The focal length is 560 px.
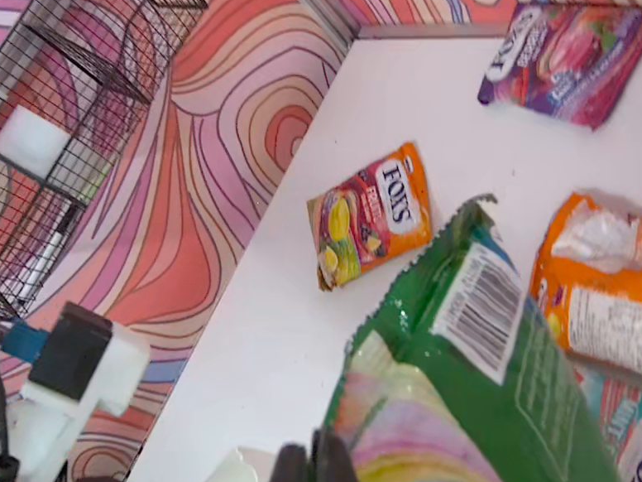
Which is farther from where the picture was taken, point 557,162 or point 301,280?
point 301,280

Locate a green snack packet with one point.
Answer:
[478, 388]

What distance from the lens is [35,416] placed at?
0.253 meters

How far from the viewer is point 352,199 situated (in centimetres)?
65.9

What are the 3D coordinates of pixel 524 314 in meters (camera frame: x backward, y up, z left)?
(-0.129, -0.014, -0.045)

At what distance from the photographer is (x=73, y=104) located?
638 millimetres

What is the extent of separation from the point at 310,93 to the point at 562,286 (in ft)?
1.754

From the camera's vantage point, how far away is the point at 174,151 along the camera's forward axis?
752 mm

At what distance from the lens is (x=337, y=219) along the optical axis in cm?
65.6

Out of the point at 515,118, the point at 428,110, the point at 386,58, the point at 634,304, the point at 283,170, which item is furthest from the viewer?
the point at 283,170

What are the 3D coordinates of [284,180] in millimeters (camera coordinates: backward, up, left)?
(-804, 87, 56)

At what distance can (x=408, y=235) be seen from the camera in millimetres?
597

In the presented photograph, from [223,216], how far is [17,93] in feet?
1.074

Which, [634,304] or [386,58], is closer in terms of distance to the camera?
[634,304]

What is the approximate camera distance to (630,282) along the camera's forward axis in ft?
1.392

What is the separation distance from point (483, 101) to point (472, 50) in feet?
0.322

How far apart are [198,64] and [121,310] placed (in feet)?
1.083

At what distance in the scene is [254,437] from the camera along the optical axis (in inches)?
25.45
